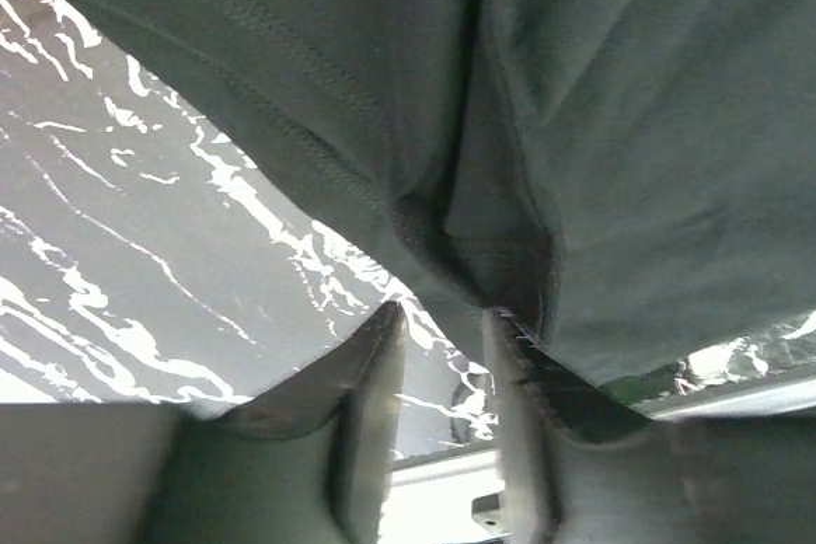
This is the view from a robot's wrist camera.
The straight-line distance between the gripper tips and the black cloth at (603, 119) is 2.7 inches.
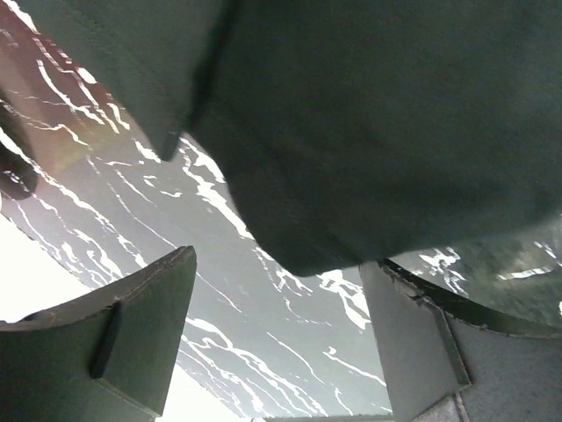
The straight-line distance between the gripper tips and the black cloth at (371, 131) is 2.6 inches.
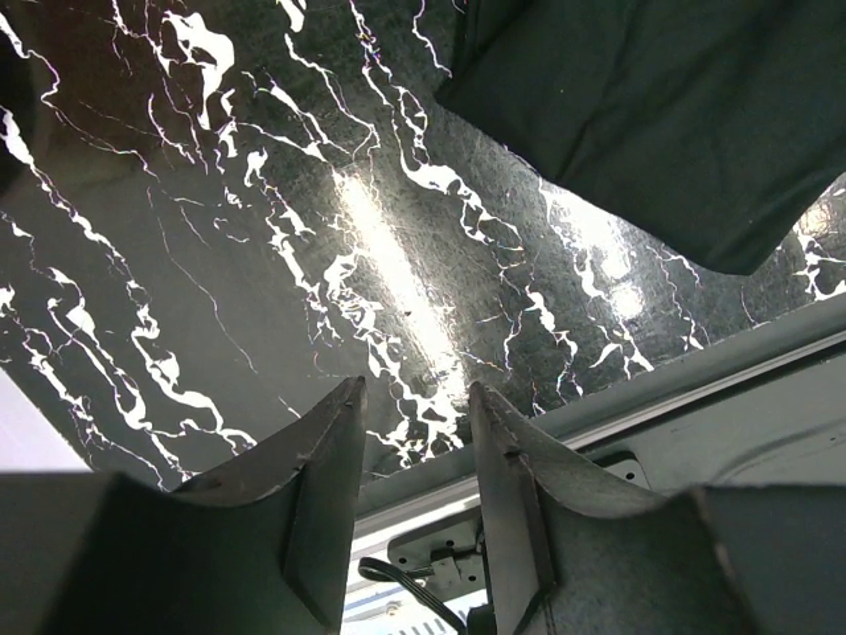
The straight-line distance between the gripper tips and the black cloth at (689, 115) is 9.5 inches.
